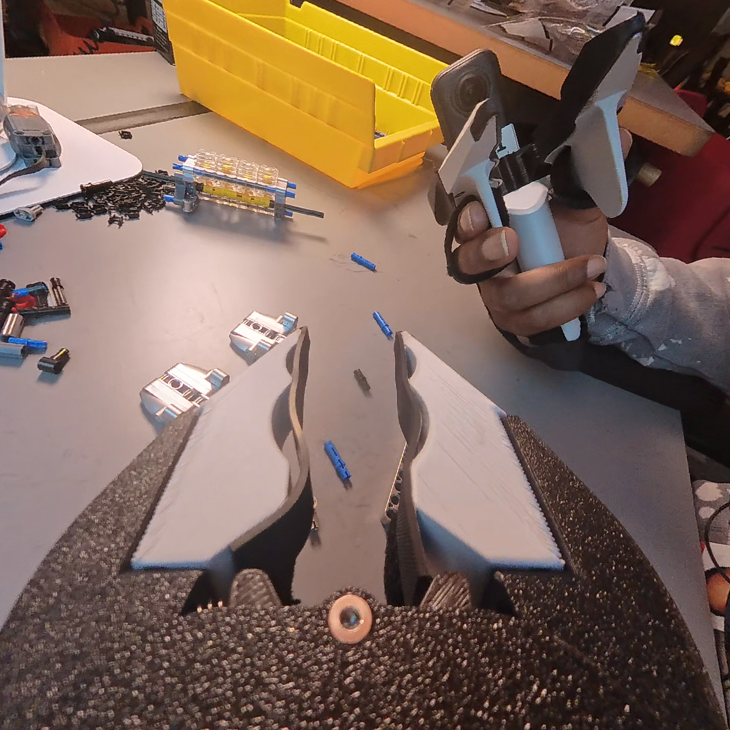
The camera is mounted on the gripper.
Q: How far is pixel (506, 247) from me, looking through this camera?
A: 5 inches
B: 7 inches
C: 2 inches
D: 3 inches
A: B
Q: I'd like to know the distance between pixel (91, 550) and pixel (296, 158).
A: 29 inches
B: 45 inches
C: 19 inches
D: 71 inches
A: C
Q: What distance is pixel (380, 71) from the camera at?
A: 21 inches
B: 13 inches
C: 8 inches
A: A
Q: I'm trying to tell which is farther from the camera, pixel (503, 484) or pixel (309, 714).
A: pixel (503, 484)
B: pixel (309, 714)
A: A
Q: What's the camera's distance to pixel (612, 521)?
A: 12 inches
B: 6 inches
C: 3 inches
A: C
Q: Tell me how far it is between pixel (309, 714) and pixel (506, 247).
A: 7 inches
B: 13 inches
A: A
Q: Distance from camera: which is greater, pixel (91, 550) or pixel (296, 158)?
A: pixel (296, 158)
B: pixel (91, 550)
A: A
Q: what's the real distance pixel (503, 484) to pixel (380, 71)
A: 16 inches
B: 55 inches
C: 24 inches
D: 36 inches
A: C
